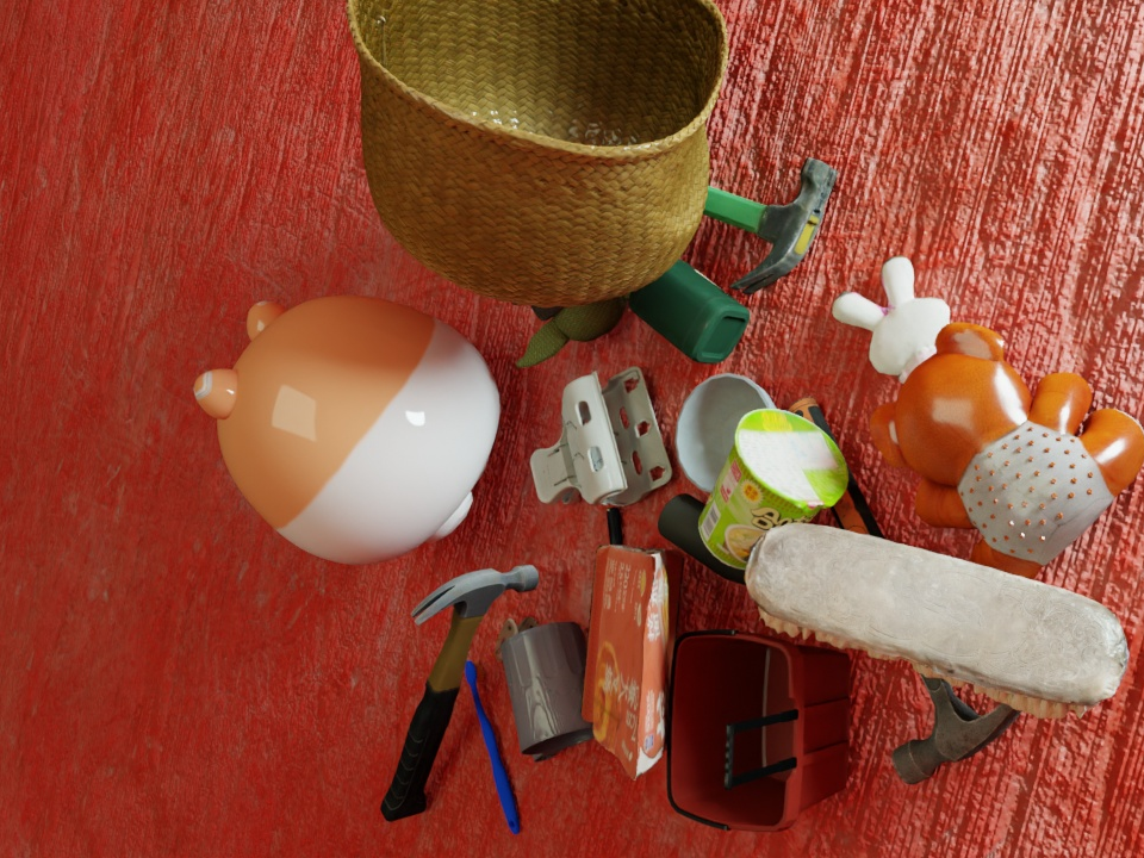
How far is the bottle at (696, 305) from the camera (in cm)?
99.9
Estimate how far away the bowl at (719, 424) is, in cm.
96.5
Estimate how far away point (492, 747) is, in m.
1.114
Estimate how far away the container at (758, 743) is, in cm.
83.1
